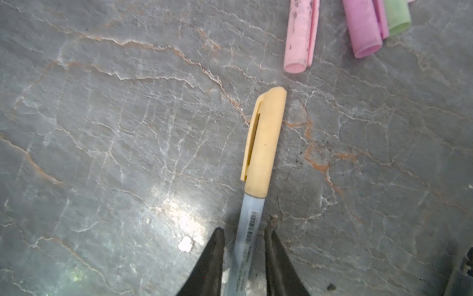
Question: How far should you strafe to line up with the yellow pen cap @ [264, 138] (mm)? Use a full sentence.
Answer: The side-to-side move that centers the gripper on the yellow pen cap @ [264, 138] is 13 millimeters right.

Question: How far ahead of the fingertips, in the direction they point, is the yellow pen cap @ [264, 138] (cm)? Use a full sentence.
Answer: The remaining forward travel before the fingers are even with the yellow pen cap @ [264, 138] is 2.3 centimeters.

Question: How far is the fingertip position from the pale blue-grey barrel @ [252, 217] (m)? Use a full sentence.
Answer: The distance separating the pale blue-grey barrel @ [252, 217] from the fingertips is 0.013 meters.

